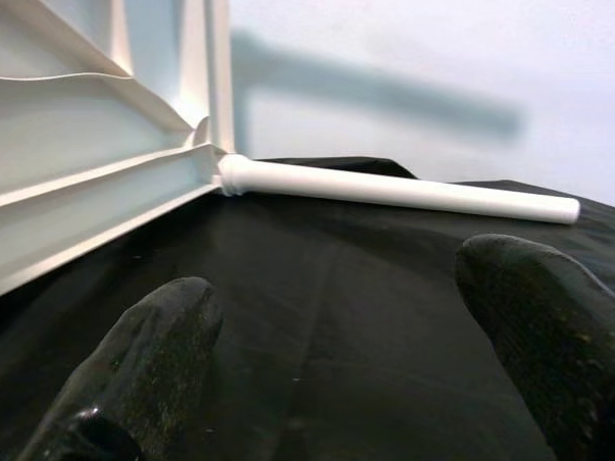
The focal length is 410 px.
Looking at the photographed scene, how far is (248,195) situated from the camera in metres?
0.502

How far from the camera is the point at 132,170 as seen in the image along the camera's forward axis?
331 mm

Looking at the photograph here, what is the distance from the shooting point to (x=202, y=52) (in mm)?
403

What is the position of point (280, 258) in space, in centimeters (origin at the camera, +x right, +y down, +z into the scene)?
(-2.4, 2.5, 37.0)

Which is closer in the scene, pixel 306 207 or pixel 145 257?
pixel 145 257

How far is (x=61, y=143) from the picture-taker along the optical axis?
0.850ft

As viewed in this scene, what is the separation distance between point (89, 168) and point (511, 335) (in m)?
0.289

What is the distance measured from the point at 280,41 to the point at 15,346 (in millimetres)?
532

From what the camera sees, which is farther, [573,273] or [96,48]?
[96,48]

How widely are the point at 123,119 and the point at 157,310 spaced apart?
10.78 inches

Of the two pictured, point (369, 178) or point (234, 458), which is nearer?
point (234, 458)

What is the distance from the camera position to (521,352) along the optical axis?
0.077 metres

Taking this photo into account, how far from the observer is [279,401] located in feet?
0.723

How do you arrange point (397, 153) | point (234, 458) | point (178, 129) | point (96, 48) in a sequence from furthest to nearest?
point (397, 153), point (178, 129), point (96, 48), point (234, 458)

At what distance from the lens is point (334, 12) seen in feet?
1.950

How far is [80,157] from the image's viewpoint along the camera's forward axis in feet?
0.906

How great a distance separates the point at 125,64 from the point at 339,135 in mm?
391

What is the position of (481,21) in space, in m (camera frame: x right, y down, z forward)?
(0.246, -0.294, 0.581)

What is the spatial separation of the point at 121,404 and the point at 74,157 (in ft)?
0.844

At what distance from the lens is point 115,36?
0.929 feet

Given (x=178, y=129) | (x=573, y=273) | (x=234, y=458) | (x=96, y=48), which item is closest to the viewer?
(x=573, y=273)

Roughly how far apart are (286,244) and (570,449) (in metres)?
0.338

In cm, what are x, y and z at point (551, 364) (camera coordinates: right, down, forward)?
(4.0, 2.2, 6.9)
